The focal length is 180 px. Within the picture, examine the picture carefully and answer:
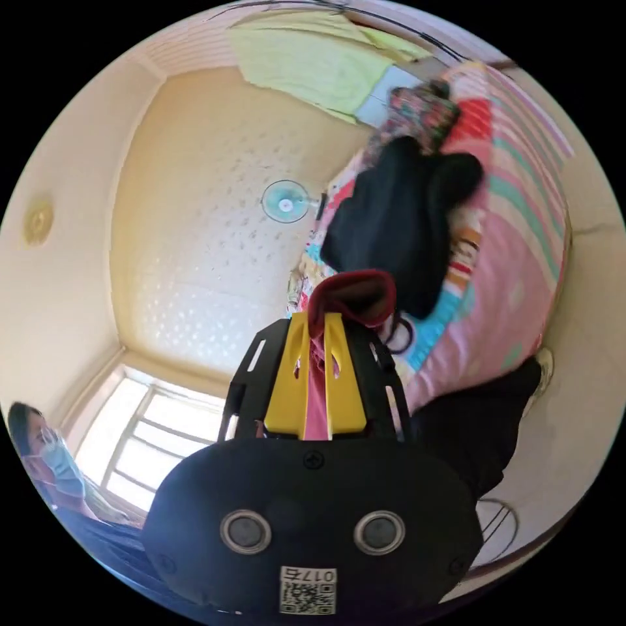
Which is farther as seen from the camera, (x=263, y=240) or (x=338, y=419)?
(x=263, y=240)

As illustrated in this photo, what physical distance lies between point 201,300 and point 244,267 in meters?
0.633

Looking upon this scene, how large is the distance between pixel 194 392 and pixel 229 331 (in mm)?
1054

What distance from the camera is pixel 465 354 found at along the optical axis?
6.08 inches

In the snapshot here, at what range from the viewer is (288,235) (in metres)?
1.552

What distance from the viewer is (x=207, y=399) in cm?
211.0

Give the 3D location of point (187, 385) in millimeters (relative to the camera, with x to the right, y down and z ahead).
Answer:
(-1737, 895, 2059)

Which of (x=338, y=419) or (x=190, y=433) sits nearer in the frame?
(x=338, y=419)

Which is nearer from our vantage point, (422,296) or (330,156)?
(422,296)

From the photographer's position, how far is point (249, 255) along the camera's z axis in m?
1.598

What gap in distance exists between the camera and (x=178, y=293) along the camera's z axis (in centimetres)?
165.1

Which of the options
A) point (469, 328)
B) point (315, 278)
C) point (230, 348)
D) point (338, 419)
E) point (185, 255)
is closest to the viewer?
point (338, 419)

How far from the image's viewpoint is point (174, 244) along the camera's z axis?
1397 mm

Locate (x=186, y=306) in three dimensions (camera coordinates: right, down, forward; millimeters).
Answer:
(-1416, -156, 1742)

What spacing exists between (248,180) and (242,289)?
3.411 feet

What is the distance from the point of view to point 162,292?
5.260 feet

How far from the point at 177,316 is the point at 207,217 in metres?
1.167

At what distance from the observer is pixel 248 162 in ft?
3.854

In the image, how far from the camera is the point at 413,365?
218 millimetres

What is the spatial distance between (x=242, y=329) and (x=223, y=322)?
0.780 feet

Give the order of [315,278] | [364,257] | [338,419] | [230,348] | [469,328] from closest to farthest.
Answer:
1. [338,419]
2. [469,328]
3. [364,257]
4. [315,278]
5. [230,348]

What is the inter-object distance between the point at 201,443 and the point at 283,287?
82.86 inches

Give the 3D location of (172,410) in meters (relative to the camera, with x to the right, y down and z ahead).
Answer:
(-1.912, 1.215, 1.845)
